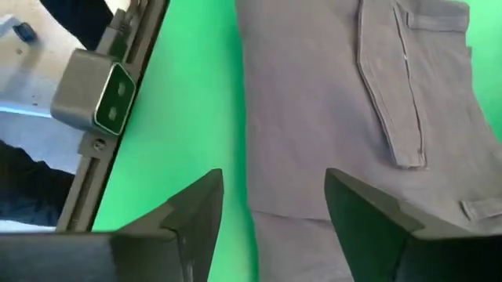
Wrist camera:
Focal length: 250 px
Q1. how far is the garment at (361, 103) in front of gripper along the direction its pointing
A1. about 8.6cm

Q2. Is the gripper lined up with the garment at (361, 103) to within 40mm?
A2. no

